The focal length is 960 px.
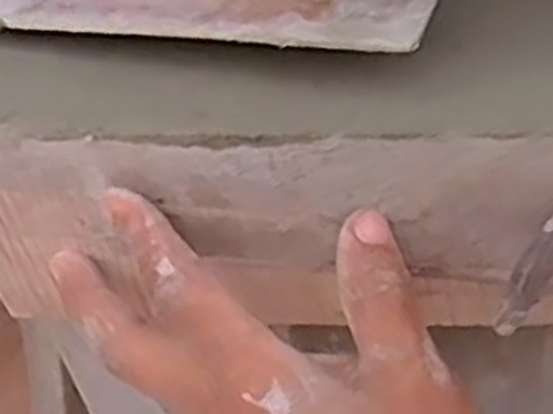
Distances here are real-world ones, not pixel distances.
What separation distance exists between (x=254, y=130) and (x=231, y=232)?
48mm

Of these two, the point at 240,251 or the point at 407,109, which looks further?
the point at 240,251

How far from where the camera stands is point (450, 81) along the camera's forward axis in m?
0.296

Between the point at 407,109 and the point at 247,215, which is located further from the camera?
the point at 247,215

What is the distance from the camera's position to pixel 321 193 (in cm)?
31.1

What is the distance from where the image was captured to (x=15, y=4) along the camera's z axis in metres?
0.315

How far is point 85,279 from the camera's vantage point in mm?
335

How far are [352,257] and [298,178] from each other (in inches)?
1.20

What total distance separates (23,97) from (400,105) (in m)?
0.118

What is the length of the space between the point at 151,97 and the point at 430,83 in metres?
0.086

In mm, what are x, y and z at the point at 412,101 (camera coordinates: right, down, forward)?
(42, -33, 293)

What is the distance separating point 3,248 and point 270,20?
0.141 meters

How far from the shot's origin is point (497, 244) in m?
0.316

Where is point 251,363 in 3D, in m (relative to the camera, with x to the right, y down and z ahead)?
(-0.007, 0.045, 0.283)

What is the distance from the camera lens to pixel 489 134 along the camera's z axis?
11.09 inches

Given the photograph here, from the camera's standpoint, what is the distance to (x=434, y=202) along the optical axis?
0.309 meters

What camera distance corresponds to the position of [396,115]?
28.9cm

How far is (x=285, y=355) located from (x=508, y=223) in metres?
0.086

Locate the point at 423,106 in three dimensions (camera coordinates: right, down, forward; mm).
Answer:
(45, -31, 291)

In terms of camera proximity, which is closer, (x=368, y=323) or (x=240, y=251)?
(x=368, y=323)

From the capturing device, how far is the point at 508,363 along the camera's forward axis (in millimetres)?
416
